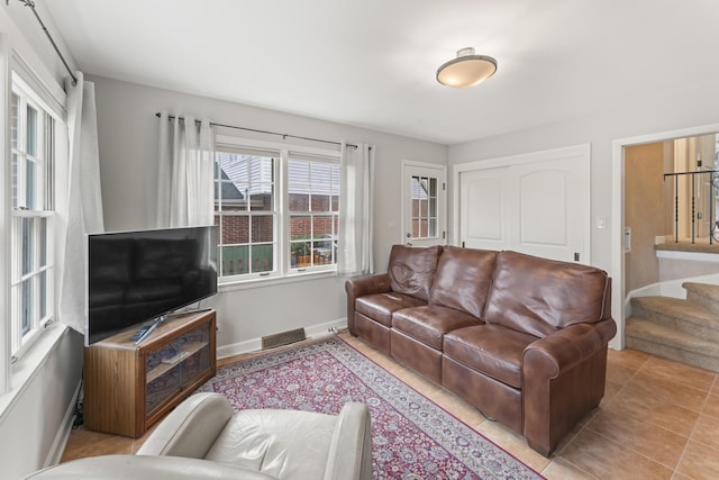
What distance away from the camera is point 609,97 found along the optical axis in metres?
2.90

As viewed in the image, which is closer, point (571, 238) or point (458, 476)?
point (458, 476)

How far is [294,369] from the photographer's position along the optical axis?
2789mm

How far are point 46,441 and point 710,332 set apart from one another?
508cm

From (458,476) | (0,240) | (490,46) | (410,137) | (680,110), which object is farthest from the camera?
(410,137)

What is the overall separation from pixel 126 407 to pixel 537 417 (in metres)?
2.42

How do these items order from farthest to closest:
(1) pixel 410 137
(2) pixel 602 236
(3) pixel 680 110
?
(1) pixel 410 137, (2) pixel 602 236, (3) pixel 680 110

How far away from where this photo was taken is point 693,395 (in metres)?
2.41

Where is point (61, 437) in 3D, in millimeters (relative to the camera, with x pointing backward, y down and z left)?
(-1828, 1141, 1721)

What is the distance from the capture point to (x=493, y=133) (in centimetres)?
414

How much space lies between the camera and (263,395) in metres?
2.39

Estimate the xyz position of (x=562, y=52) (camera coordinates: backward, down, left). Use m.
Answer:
(-2.11, -1.25, -1.35)

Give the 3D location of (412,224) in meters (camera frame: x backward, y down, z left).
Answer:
(-4.51, -0.22, -0.76)

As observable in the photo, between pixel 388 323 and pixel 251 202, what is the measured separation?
1.82 meters

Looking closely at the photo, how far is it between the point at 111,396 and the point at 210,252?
1178 mm

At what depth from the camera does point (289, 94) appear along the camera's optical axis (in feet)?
9.47

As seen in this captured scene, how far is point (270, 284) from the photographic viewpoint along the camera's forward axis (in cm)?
330

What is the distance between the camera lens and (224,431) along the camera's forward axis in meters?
1.37

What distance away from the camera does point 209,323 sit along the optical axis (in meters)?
2.59

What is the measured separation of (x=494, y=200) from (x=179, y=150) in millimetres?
3764

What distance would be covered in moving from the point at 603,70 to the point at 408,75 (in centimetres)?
145

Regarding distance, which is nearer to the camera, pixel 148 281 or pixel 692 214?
pixel 148 281

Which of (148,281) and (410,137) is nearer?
(148,281)
